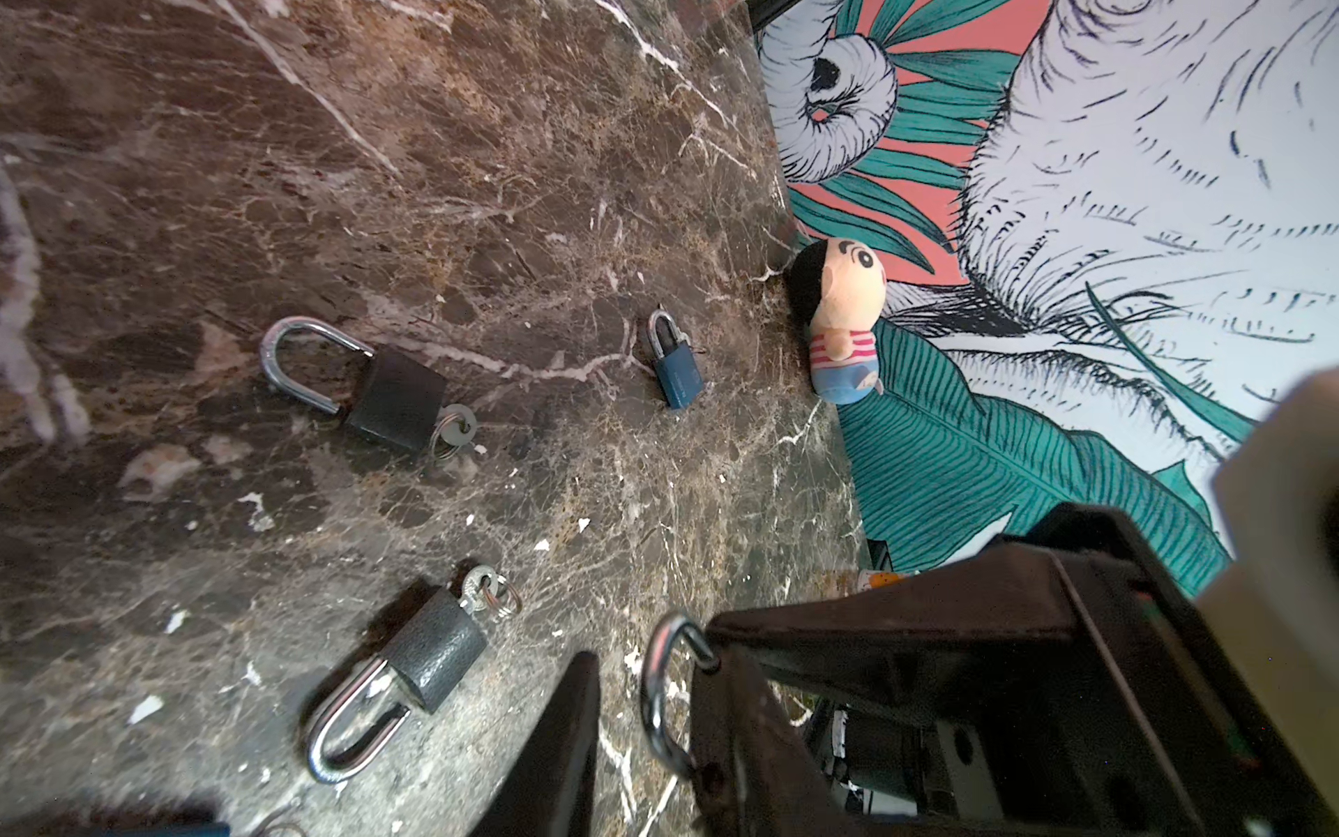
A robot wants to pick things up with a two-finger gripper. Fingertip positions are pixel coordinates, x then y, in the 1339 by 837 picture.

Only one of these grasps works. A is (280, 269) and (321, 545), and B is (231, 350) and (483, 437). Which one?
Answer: B

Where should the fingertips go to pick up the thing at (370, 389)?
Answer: [[345, 467], [410, 334]]

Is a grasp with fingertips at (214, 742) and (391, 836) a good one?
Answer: No

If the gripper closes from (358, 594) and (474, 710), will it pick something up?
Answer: Yes

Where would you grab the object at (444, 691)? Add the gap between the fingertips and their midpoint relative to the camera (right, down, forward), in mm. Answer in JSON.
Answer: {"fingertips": [[347, 628], [438, 735]], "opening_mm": 54, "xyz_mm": [-94, 95, 169]}

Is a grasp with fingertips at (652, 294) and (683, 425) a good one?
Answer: Yes

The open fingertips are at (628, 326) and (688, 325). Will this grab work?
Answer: No

